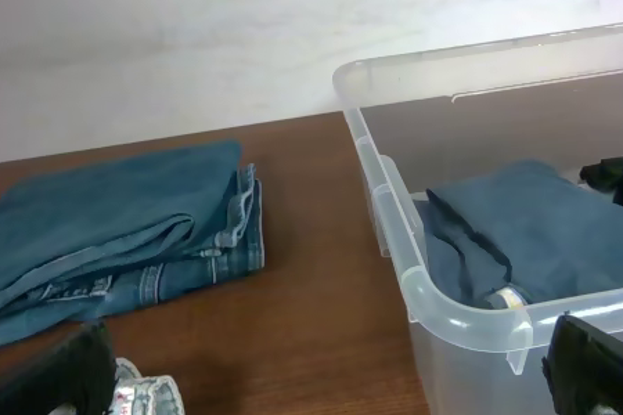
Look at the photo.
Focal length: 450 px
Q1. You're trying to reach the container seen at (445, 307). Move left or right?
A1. Right, as far as I can tell.

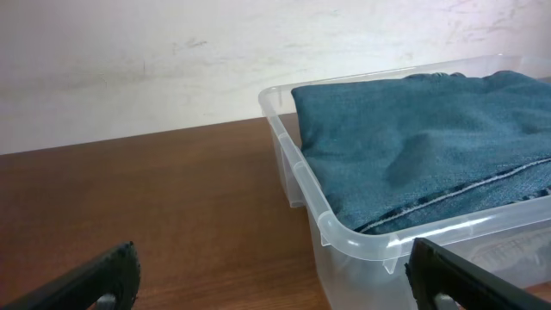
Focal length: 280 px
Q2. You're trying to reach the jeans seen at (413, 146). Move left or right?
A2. Right, as far as I can tell.

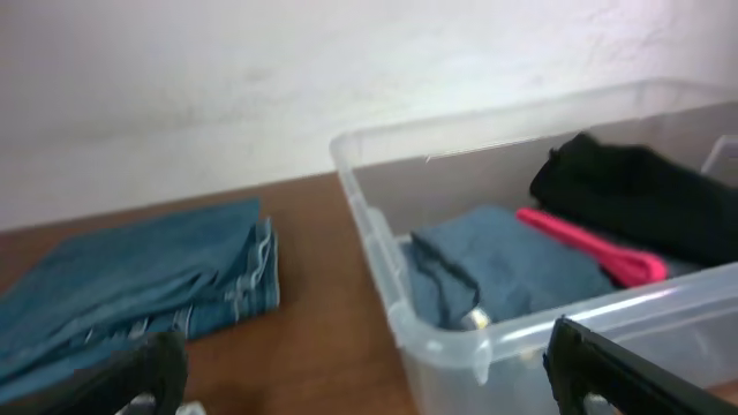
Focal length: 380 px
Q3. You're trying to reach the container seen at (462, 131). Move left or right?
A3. Right, as far as I can tell.

